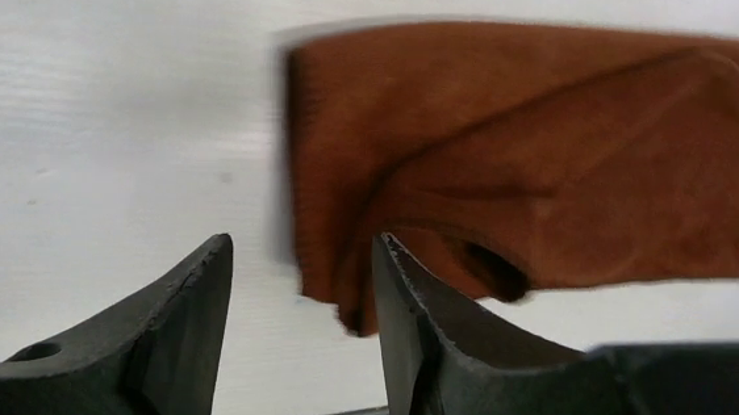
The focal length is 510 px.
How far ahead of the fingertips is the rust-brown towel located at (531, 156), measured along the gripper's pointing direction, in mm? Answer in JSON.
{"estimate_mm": 83}
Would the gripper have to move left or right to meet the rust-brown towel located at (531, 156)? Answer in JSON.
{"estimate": "right"}
